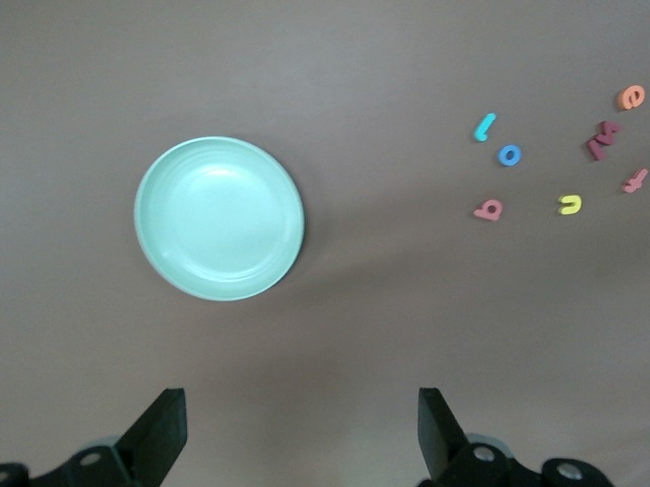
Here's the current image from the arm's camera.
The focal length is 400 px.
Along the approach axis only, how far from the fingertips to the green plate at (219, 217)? about 33.0 cm
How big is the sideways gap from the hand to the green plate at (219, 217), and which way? left by 12.4 cm
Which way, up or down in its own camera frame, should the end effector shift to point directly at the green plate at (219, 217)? up
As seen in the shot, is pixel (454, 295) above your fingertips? yes
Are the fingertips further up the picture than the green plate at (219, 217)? no
